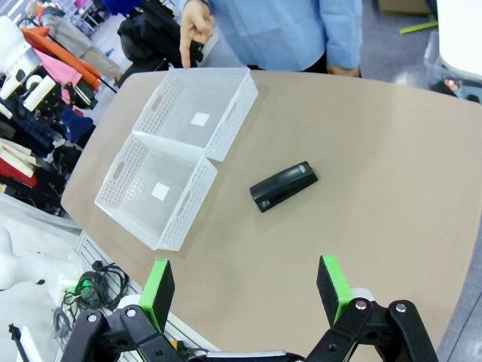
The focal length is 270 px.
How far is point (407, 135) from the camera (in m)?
0.420
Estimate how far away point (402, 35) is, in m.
1.505
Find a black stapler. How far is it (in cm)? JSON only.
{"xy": [284, 186], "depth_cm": 45.7}
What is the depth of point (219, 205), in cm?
55.0
